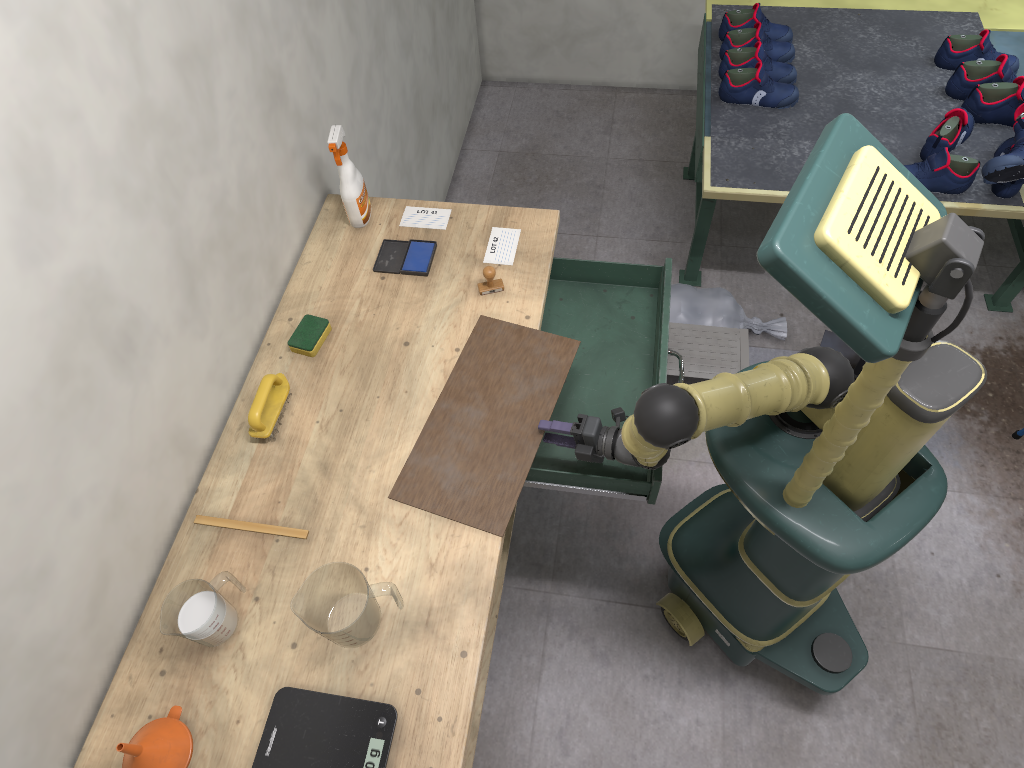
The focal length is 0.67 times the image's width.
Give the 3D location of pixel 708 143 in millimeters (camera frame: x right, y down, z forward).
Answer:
(624, -764, 2198)

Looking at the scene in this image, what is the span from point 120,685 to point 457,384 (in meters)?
0.85

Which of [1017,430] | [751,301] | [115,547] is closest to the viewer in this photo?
[115,547]

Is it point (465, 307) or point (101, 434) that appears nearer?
point (101, 434)

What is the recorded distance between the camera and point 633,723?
6.440 ft

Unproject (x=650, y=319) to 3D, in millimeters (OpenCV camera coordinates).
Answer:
(363, -169, 1813)

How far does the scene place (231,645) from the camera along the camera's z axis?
1.26 m

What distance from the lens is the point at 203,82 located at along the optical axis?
132.6 centimetres

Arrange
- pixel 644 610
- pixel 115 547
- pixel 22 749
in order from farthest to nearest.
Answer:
pixel 644 610 > pixel 115 547 > pixel 22 749

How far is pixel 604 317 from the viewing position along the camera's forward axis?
1825 mm

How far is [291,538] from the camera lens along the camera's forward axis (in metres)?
1.37

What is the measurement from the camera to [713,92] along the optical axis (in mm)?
2338

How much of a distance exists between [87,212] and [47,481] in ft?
1.37

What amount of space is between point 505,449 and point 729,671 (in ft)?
3.67

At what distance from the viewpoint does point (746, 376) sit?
113.5 centimetres

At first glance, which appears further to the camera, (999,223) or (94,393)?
(999,223)

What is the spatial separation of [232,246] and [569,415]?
0.85 meters

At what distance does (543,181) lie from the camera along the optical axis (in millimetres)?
3238

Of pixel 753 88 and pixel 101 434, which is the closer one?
pixel 101 434

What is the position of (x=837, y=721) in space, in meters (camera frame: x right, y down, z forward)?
(0.912, 0.945, 1.938)

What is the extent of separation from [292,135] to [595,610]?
5.239 feet

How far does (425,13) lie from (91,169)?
75.61 inches

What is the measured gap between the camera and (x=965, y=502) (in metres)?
2.27
